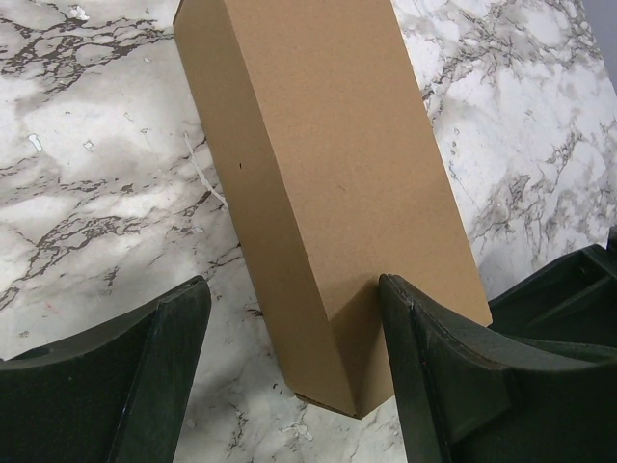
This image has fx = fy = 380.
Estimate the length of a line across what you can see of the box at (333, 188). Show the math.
True size ~ 10.2 cm
Endpoints: (233, 221), (438, 154)
Apparent size = sqrt((438 - 233)**2 + (221 - 154)**2) = 216 px
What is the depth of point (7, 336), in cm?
12.6
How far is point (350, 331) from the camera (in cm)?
13.9
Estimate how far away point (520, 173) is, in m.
0.327
